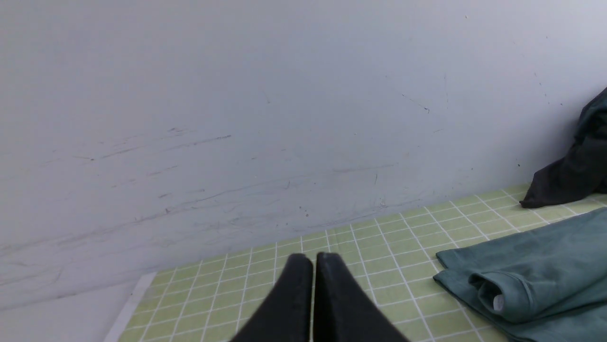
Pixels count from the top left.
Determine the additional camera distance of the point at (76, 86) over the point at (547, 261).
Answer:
Approximately 160 mm
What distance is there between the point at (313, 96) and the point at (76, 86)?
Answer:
Approximately 359 mm
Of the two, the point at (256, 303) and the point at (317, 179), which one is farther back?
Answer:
The point at (317, 179)
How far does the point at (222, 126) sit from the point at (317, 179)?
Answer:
Approximately 189 mm
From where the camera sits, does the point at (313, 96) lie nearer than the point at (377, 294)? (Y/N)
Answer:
N
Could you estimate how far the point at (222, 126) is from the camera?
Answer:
Approximately 694 mm
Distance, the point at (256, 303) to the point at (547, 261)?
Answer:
Approximately 386 mm
